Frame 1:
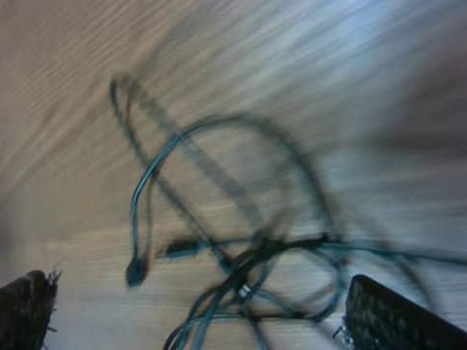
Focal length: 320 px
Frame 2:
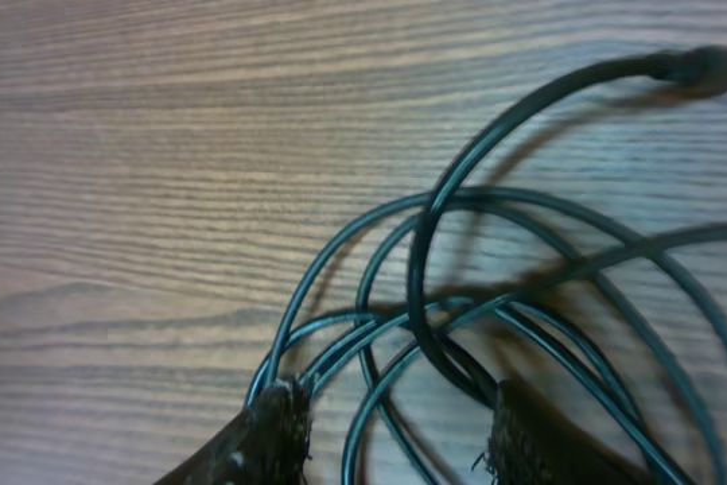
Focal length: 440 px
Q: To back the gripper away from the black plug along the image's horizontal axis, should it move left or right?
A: Left
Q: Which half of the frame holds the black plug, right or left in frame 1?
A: Left
